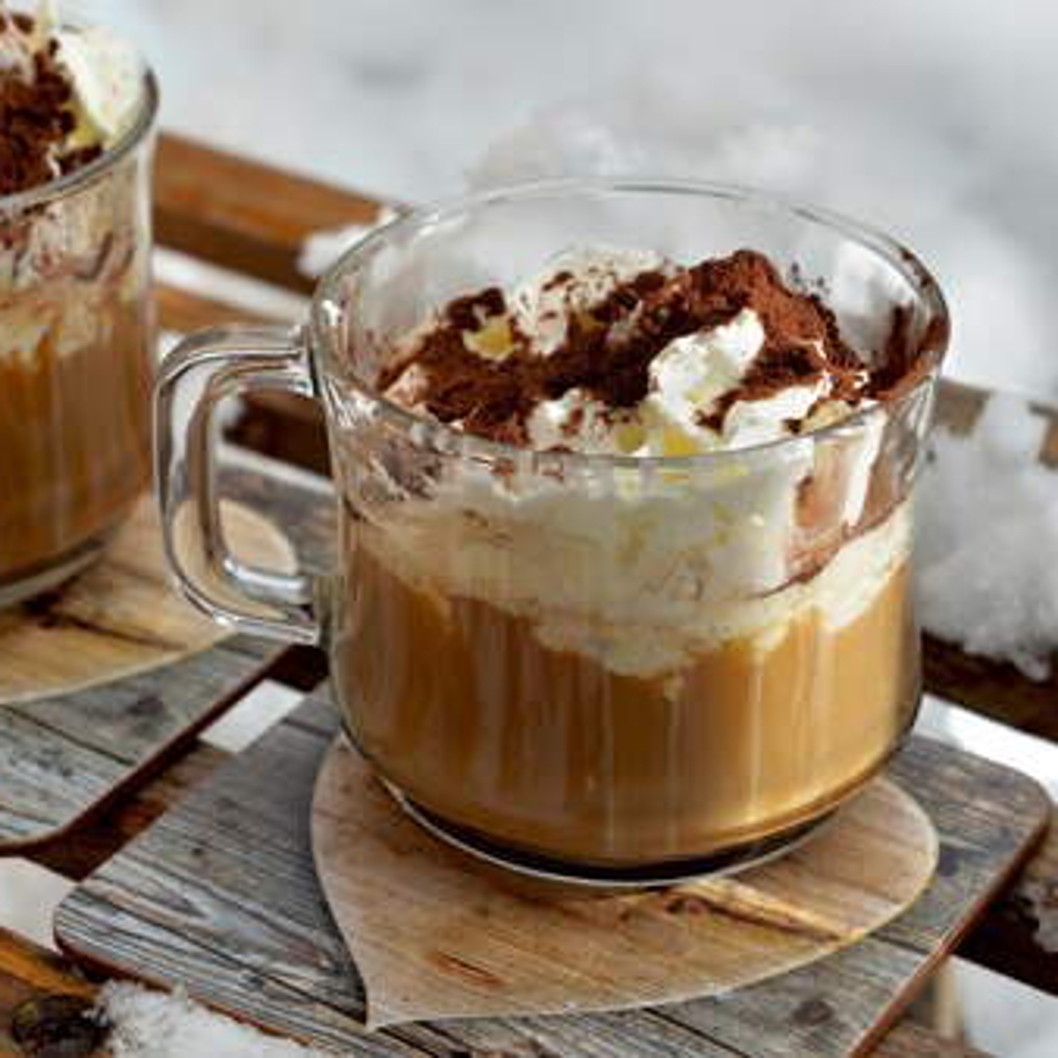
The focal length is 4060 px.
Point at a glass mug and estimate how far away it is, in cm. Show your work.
Pixel: (586, 561)
Endpoints: (161, 380), (918, 693)
Span in pixels = √((918 - 161)² + (693 - 380)²) = 819 px
Physical span ≈ 11.3 cm
Depth = focal length · physical span / span in pixels = 4060 · 11.3 / 819 = 56.0 cm
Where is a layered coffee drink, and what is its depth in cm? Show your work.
Pixel: (633, 564)
Endpoints: (514, 859), (759, 258)
Span in pixels = √((759 - 514)² + (859 - 258)²) = 649 px
Physical span ≈ 8.9 cm
Depth = focal length · physical span / span in pixels = 4060 · 8.9 / 649 = 55.7 cm
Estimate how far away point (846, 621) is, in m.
0.560
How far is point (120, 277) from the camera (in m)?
0.635
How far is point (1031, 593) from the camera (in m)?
0.644
